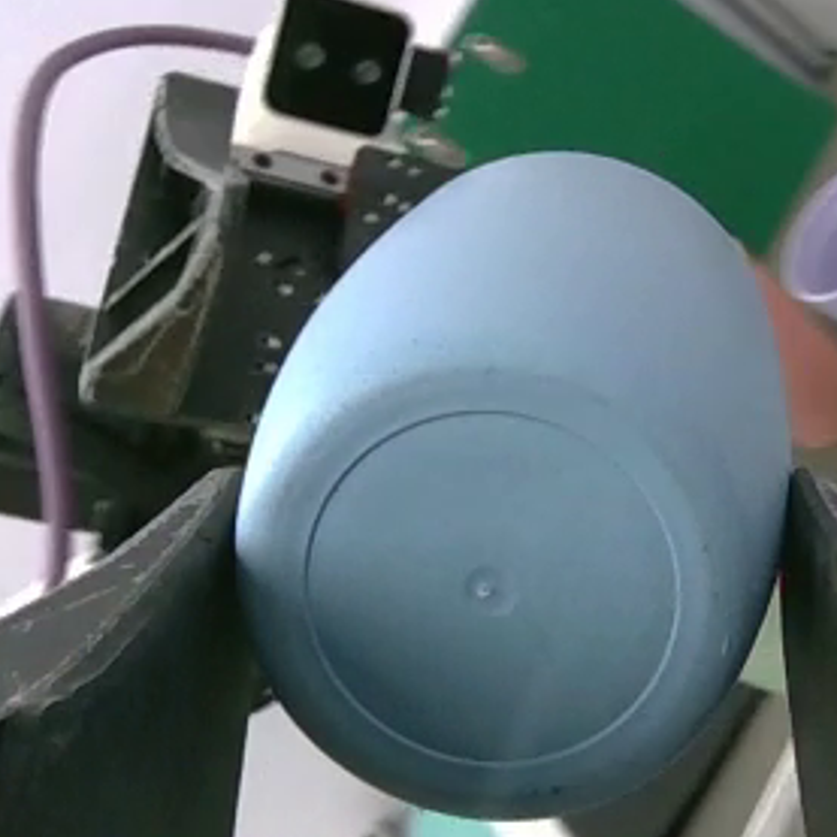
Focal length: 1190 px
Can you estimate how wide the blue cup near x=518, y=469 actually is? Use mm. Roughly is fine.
53 mm
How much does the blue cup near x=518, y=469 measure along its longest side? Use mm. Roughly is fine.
76 mm
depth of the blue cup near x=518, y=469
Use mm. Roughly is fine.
111 mm
